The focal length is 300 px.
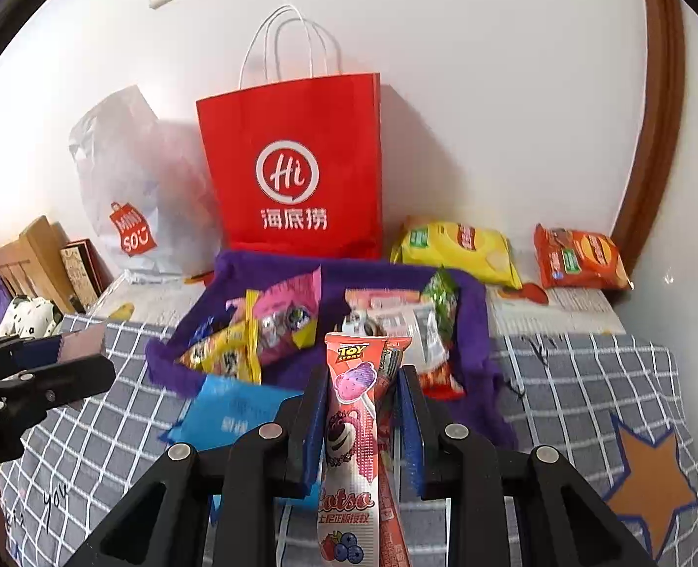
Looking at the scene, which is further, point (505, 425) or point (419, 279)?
point (419, 279)

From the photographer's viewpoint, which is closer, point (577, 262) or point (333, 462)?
point (333, 462)

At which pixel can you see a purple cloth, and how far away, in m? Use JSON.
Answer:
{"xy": [471, 302], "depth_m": 0.331}

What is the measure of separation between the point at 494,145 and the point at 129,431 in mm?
599

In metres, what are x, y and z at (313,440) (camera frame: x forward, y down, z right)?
(0.078, 0.044, -0.011)

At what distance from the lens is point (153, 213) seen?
0.363 meters

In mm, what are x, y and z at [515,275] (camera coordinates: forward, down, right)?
(384, -14, 235)

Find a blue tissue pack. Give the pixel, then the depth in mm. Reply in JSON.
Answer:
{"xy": [240, 410], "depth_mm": 202}

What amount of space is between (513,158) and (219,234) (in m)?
0.474

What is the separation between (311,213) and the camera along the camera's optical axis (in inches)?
15.02

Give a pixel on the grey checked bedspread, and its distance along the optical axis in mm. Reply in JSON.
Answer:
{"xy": [579, 385], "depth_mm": 245}

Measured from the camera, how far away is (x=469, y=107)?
0.353 m

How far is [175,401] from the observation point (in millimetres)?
269

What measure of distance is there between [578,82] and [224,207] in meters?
0.562

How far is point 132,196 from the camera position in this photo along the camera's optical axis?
340mm

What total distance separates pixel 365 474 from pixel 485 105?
452 millimetres

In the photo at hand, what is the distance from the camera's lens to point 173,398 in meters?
0.272

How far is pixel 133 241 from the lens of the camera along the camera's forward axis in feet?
1.301

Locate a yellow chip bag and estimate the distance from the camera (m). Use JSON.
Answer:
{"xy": [456, 248], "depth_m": 0.404}

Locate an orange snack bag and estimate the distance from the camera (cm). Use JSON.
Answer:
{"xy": [579, 257], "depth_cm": 37.8}

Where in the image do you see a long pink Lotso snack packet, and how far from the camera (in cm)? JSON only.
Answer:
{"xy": [353, 434], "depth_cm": 8.7}

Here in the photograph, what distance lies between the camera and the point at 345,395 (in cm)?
9.9

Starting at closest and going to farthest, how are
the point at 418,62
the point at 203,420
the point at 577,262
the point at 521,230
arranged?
the point at 203,420 < the point at 418,62 < the point at 577,262 < the point at 521,230
